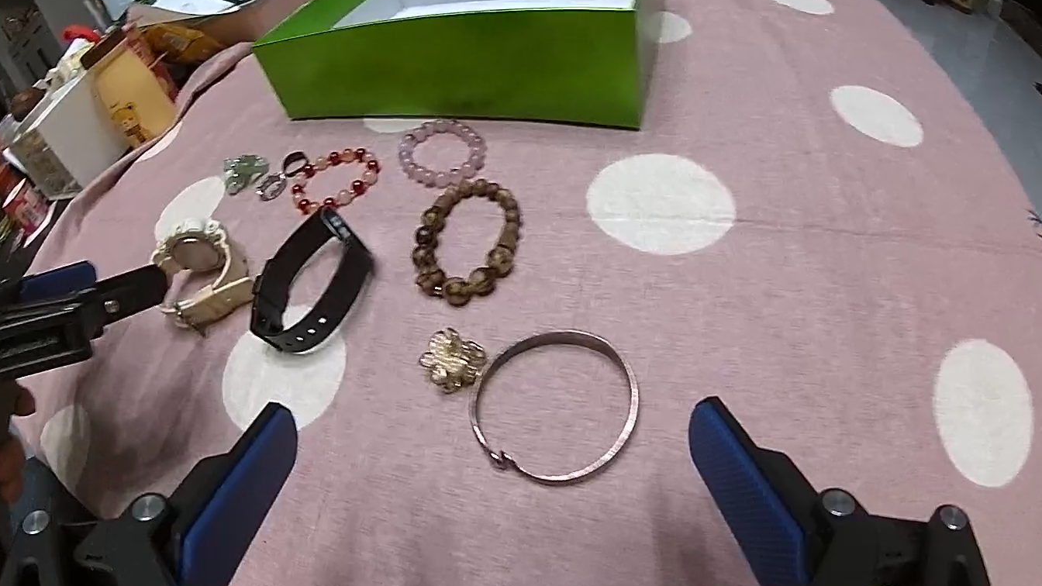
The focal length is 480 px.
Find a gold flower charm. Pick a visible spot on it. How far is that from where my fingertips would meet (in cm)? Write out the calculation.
Where the fingertips would meet: pixel (499, 400), depth ~ 12.9 cm
Gold flower charm: pixel (453, 360), depth ~ 17.7 cm
Forward = object depth - fingertip depth = 17.7 - 12.9 = 4.8 cm
Right of the fingertips ~ -1.7 cm
Down from the fingertips ~ -0.2 cm
Straight-line distance = sqrt(forward**2 + right**2 + down**2) = sqrt(4.8**2 + (-1.7)**2 + (-0.2)**2) = 5.1 cm
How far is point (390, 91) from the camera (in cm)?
29.5
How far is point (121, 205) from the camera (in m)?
0.354
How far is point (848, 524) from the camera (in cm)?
5.6
